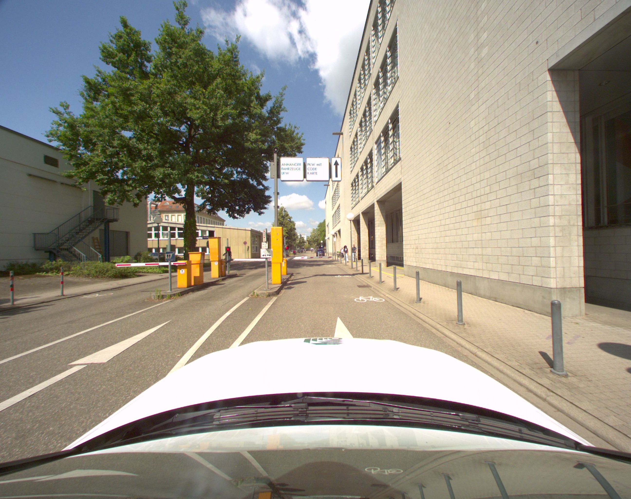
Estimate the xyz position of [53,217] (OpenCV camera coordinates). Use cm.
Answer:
(-1811, -205, 1606)

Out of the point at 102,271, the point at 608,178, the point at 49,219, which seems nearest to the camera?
the point at 608,178

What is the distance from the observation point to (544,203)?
4.72 metres

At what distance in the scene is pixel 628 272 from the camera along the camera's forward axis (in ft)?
17.8

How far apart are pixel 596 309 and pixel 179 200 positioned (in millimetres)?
24656

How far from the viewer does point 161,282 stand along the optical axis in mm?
12613

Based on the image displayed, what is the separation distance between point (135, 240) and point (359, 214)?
22187 millimetres

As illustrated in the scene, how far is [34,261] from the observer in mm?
14934

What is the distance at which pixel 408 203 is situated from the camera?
11322 mm

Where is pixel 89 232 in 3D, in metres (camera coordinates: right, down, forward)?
(-18.06, -1.21, 18.50)

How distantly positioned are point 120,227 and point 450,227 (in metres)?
26.2

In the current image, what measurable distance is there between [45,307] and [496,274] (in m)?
12.7

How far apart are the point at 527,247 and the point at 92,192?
87.7 feet

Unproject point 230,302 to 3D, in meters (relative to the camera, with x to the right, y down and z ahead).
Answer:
(-2.52, 1.52, 6.67)

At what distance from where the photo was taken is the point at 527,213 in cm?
509

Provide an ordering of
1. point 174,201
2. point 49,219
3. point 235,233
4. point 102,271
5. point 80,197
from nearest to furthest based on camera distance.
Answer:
point 102,271 < point 49,219 < point 80,197 < point 174,201 < point 235,233

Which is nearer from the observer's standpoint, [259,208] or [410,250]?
[410,250]

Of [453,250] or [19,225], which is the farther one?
[19,225]

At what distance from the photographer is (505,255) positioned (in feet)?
18.7

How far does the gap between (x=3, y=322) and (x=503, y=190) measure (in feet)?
40.2

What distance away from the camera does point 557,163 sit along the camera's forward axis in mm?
4678

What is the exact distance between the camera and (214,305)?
251 inches
